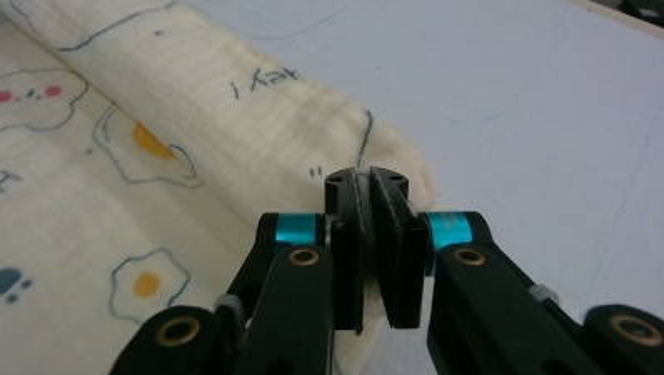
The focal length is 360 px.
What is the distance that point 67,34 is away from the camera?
0.17 m

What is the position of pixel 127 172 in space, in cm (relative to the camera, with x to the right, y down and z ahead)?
(-9.3, -0.7, 16.2)

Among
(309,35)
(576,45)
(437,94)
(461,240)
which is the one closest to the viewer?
(461,240)

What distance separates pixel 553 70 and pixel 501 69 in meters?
0.04

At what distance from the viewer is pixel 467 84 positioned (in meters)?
0.22

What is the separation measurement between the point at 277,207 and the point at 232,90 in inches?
1.82

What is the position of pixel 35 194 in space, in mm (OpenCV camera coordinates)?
(-127, 3, 152)

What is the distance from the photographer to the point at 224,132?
0.369 feet

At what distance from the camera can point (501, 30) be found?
10.37 inches

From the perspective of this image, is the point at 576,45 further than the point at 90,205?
Yes

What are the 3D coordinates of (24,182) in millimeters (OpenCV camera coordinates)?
(-134, -2, 154)

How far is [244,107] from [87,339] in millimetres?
95

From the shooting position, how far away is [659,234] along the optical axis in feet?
0.55

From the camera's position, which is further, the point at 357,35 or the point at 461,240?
the point at 357,35

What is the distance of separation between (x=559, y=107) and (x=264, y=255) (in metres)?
0.22

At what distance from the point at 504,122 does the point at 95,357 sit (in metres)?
0.22

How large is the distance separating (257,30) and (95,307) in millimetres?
186

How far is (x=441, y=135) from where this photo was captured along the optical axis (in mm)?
194

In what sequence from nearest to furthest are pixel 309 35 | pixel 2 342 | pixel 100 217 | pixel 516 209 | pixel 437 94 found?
pixel 2 342, pixel 100 217, pixel 516 209, pixel 437 94, pixel 309 35

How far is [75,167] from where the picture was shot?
161mm

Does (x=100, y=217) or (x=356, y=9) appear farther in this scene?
(x=356, y=9)

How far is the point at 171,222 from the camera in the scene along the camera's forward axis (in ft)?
0.49

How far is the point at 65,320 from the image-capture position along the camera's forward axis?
0.12 m
